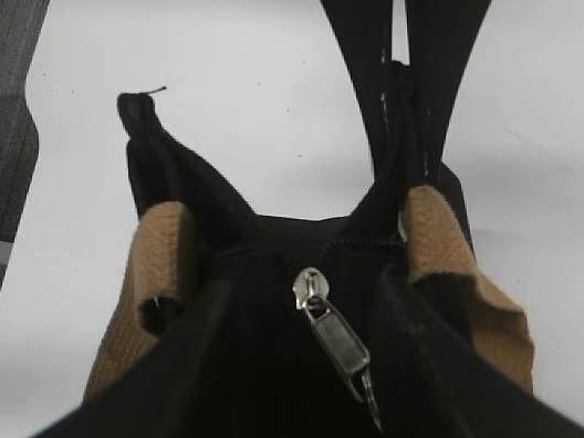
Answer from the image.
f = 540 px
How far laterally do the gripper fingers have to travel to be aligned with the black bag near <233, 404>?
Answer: 1.5cm left
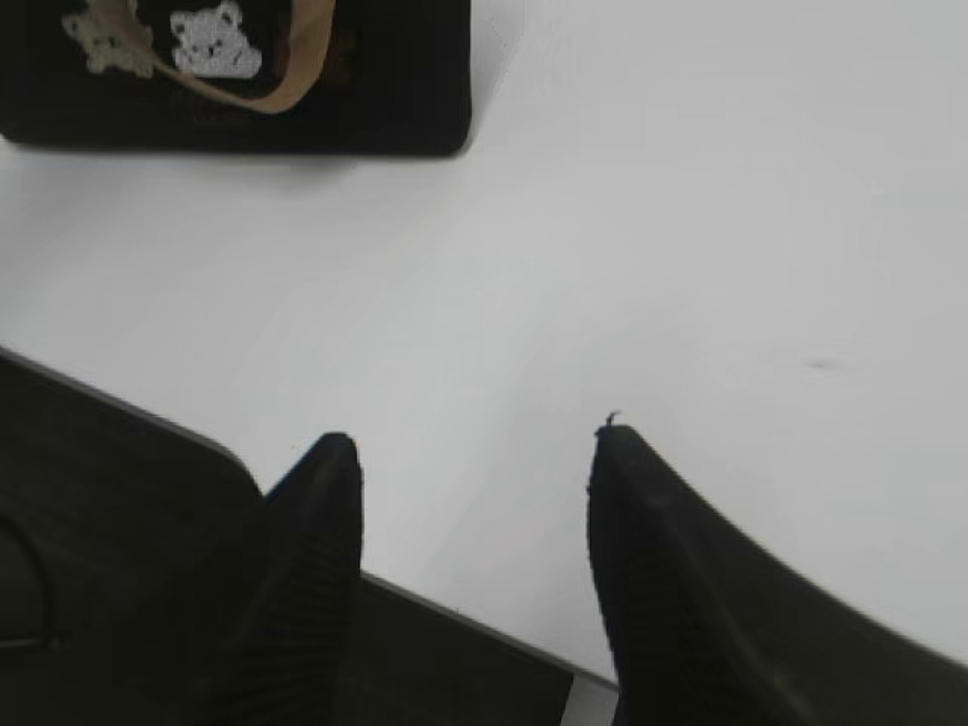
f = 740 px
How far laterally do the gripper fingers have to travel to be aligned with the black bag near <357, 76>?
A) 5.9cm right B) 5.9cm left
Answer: B
